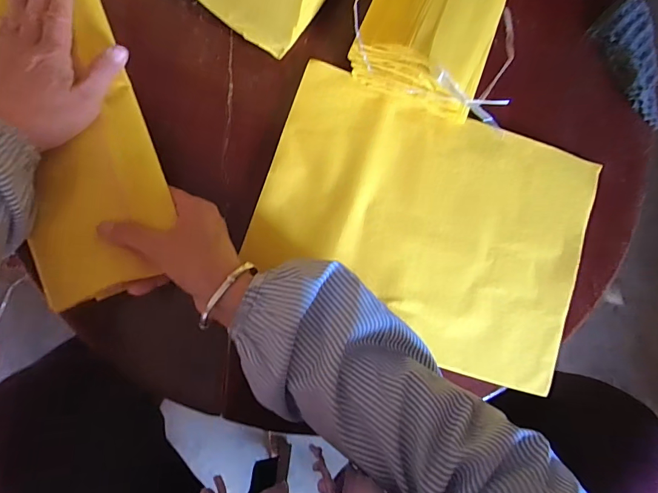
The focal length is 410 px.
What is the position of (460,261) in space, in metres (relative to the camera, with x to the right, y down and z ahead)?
(0.140, 0.016, 0.440)

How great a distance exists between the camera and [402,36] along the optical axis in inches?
15.38

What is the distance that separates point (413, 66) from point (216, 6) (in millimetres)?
208

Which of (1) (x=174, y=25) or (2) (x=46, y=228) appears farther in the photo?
(1) (x=174, y=25)

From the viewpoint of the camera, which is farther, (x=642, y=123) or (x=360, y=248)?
(x=642, y=123)

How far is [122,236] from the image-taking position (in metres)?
0.337

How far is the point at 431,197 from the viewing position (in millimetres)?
438

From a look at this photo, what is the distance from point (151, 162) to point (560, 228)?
42.4 cm

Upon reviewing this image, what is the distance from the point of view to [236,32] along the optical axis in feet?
1.427

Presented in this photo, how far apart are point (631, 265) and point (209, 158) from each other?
3.473ft

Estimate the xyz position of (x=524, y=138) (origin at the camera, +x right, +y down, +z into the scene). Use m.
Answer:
(0.221, -0.122, 0.467)

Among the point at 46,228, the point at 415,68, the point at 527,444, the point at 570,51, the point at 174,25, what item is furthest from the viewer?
the point at 570,51

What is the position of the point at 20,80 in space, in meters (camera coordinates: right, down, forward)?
(-0.236, -0.127, 0.316)

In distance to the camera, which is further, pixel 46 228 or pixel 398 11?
pixel 398 11

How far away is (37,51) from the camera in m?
0.335

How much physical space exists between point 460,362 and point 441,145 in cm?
23.3

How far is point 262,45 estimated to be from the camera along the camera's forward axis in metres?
0.437

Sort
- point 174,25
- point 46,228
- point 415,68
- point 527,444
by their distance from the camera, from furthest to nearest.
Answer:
point 174,25 → point 415,68 → point 46,228 → point 527,444

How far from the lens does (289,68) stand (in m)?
0.438

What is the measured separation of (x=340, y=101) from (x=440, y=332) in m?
0.264

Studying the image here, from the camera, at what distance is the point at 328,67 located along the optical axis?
0.440m

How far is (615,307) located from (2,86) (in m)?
1.240

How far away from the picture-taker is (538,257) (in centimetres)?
45.3
